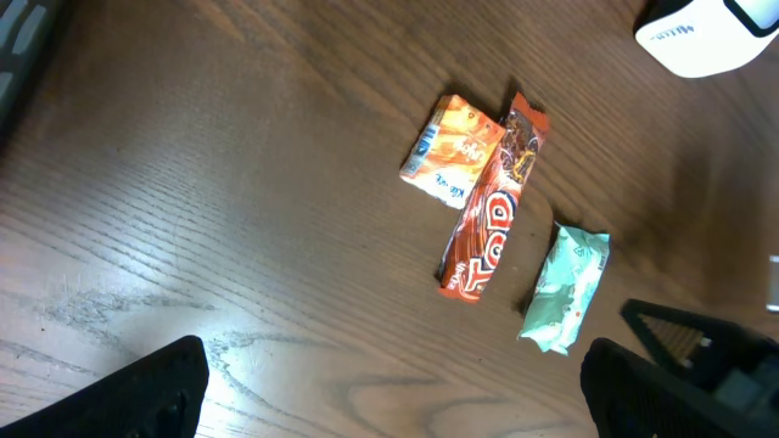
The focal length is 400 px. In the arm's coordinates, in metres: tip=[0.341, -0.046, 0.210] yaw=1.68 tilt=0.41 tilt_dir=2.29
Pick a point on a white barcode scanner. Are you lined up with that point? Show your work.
White barcode scanner: at (704, 35)
Where the gripper would land: (292, 203)
Offset right in the picture ≈ 0.327 m
Offset up in the picture ≈ 0.133 m
Picture right, in the arm's axes = (cos(yaw), sin(yaw)) = (cos(1.68), sin(1.68)) = (-0.109, 0.994)
Picture up, in the arm's axes = (-sin(yaw), cos(yaw)) = (-0.994, -0.109)
Move = offset right * picture right + offset up * picture up = 0.327 * (-0.109, 0.994) + 0.133 * (-0.994, -0.109) = (-0.168, 0.311) m
New position = tip + move = (0.341, -0.046) + (-0.168, 0.311) = (0.173, 0.265) m
Distance to move = sqrt((-0.168)^2 + 0.311^2) = 0.353 m
Lined up (within 0.02 m)? 0.353 >= 0.02, so no
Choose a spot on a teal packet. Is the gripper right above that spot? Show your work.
Teal packet: at (577, 257)
Where the gripper would land: (292, 203)
Offset right in the picture ≈ 0.259 m
Offset up in the picture ≈ -0.061 m
Picture right, in the arm's axes = (cos(yaw), sin(yaw)) = (cos(1.68), sin(1.68)) = (-0.109, 0.994)
Picture up, in the arm's axes = (-sin(yaw), cos(yaw)) = (-0.994, -0.109)
Move = offset right * picture right + offset up * picture up = 0.259 * (-0.109, 0.994) + (-0.061) * (-0.994, -0.109) = (0.032, 0.264) m
New position = tip + move = (0.341, -0.046) + (0.032, 0.264) = (0.373, 0.218) m
Distance to move = sqrt(0.032^2 + 0.264^2) = 0.266 m
Lined up (within 0.02 m)? 0.266 >= 0.02, so no
